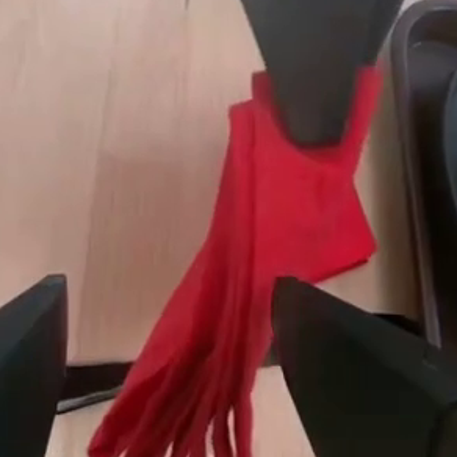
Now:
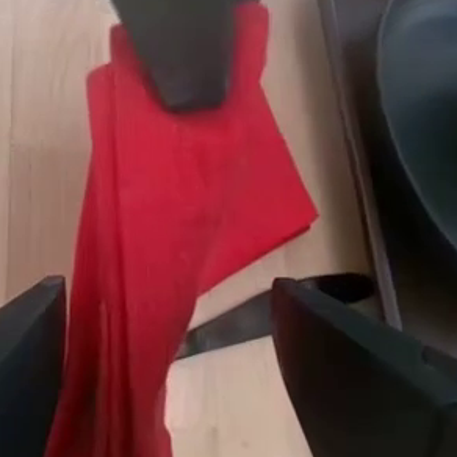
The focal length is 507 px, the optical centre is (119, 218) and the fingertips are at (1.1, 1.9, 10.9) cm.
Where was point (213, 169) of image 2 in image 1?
[328, 197]
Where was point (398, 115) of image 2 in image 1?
out of view
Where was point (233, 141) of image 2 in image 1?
[344, 175]
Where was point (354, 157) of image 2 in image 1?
[412, 202]
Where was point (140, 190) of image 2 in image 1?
[270, 208]
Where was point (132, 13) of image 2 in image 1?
[277, 62]
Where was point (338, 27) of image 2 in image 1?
[409, 82]
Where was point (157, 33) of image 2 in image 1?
[296, 82]
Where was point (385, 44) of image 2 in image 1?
[453, 102]
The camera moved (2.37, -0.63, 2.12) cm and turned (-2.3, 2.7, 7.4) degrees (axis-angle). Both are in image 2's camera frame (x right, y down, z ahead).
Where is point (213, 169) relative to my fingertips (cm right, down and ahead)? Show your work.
In image 1: (328, 197)
Lens distortion: small
Corrected for the turn = (328, 197) rotated by (2.3, -2.7, -7.4) degrees = (296, 152)
Shift in x = 296 - 213 = 83 px
Pixels from centre = 296 - 119 = 177 px
Depth = (focal length · move right - pixels from centre · move ahead) / shift = (507 · 2.37 - 177 · 2.12) / 83 = (1201.59 - 375.24) / 83 = 826.35 / 83 = 10.0 cm
Right of the camera = (x - centre x) · depth / focal length = (213 - 119) · 10.0 / 507 = 1.9 cm
Down from the camera = (y - centre y) · depth / focal length = (169 - 218) · 10.0 / 507 = -1.0 cm
Offset = (right, down, depth) - fingertips = (1.9, -1.0, 10.0) - (1.1, 1.9, 10.9) = (0.8, -2.9, -0.9) cm
Between the fingers? no
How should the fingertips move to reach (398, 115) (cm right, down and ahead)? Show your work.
In image 1: out of view, so can't triangulate
Depth ≈ 29.4 cm
Right of the camera = (x - centre x) · depth / focal length = (398 - 119) · 29.4 / 507 = 16.2 cm
Down from the camera = (y - centre y) · depth / focal length = (115 - 218) · 29.4 / 507 = -6.0 cm
Offset = (right, down, depth) - fingertips = (16.2, -6.0, 29.4) - (1.1, 1.9, 10.9) = (15.1, -7.9, 18.5) cm
Between the fingers? no
